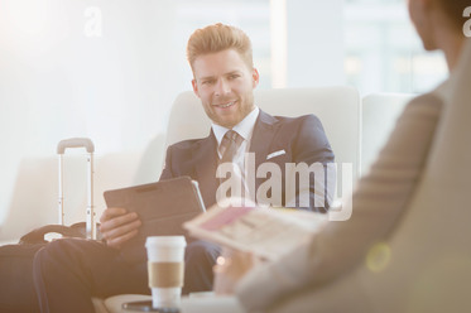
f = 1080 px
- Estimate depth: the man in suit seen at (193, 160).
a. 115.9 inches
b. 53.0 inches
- a
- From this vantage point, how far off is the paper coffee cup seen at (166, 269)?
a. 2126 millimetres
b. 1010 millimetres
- a
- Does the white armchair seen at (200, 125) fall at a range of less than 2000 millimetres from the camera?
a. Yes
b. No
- b
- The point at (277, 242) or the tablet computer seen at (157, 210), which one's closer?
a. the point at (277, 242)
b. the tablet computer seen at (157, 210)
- a
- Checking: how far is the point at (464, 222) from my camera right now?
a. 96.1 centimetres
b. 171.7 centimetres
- b
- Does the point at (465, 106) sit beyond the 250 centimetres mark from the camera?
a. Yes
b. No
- b
